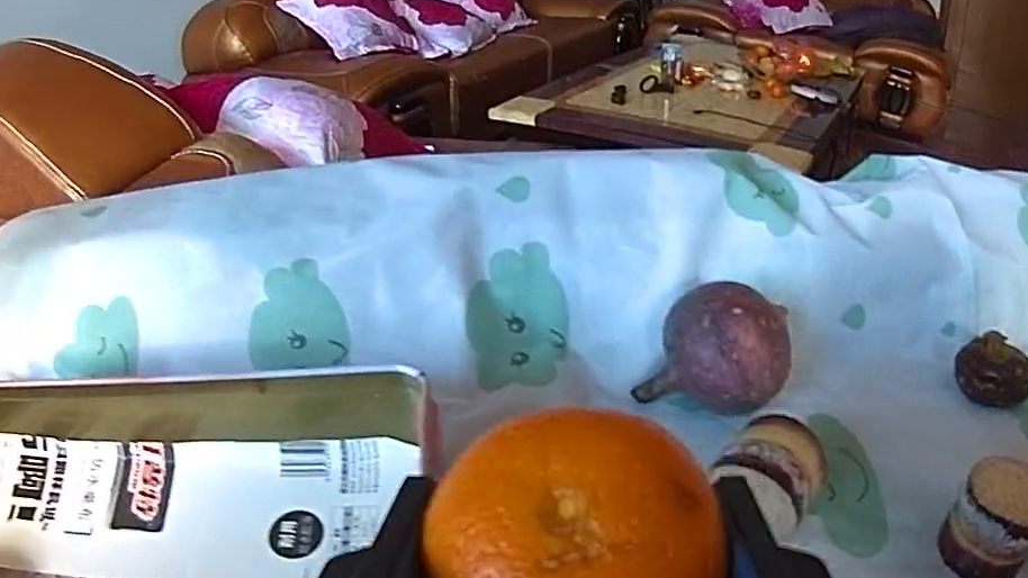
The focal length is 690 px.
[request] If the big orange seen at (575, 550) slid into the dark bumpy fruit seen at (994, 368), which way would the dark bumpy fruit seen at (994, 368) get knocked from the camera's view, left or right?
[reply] right
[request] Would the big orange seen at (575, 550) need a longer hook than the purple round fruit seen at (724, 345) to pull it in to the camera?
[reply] no
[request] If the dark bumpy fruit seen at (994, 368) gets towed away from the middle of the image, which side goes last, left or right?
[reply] left
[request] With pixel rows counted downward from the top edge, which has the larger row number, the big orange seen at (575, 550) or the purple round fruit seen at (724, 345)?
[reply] the big orange
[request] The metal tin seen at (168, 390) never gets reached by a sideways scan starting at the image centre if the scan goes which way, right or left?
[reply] right
